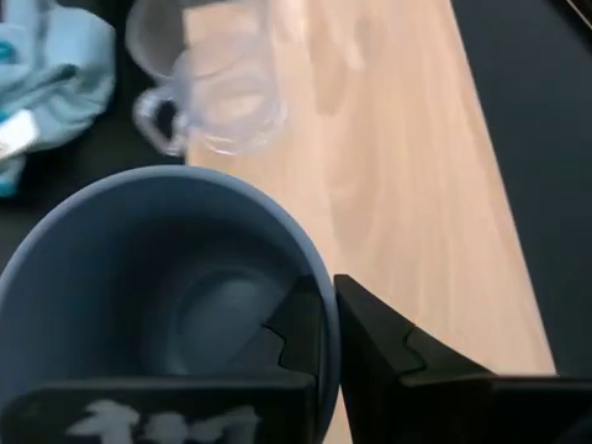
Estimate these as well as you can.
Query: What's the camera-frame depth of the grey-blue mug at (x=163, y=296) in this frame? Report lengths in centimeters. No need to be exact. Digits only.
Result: 15
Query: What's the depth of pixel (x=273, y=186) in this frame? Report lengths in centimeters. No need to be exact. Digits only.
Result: 28
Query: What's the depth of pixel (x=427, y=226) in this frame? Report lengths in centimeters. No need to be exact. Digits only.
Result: 26
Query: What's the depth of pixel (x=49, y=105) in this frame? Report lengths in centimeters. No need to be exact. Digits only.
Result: 32
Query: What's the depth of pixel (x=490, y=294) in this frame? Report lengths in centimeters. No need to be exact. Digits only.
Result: 24
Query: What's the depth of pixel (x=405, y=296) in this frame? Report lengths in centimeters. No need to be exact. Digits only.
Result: 25
